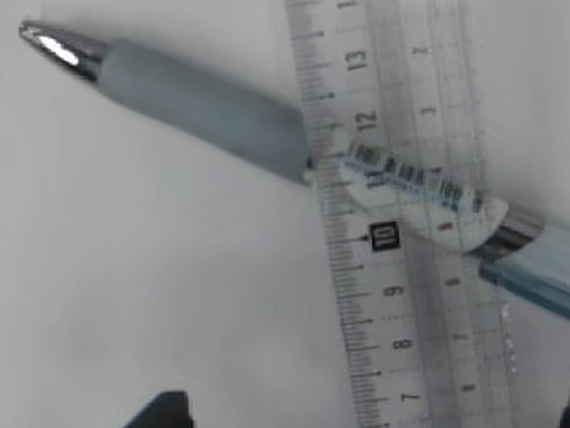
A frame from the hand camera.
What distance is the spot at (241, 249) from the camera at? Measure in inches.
around 6.2 inches
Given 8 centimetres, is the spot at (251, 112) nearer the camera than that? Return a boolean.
false
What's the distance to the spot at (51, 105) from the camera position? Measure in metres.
around 0.159 metres
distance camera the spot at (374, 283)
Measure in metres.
around 0.148 metres
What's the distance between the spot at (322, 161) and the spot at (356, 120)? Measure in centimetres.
around 0.9 centimetres
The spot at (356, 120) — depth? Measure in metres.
around 0.143 metres
